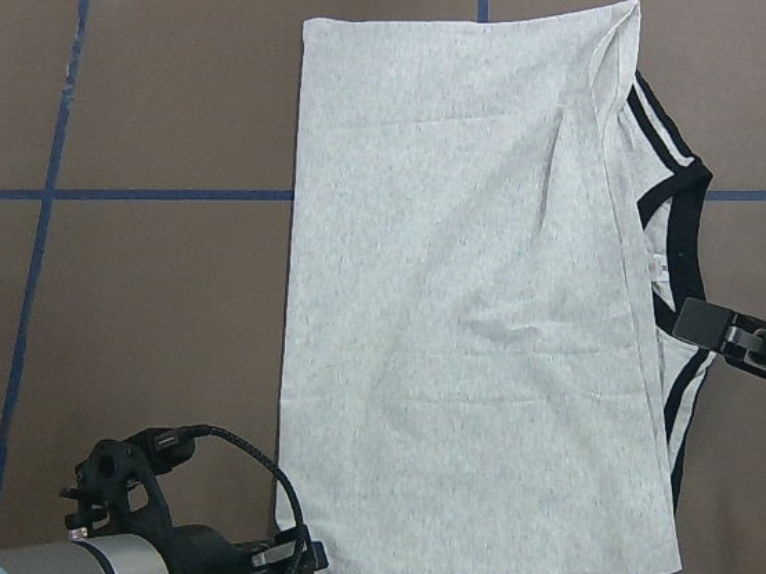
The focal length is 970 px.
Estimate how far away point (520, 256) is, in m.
0.87
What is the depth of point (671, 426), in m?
0.81
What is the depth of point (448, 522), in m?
0.78
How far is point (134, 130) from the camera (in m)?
0.92
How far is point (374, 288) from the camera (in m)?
0.85
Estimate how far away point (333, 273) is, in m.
0.86
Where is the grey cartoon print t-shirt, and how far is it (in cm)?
(487, 382), 82.7 cm
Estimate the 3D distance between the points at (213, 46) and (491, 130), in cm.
29.2
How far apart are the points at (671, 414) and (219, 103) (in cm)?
51.9
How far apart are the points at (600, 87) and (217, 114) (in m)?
0.37
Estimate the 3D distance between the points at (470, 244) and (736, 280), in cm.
24.1
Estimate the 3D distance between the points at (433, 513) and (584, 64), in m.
0.43
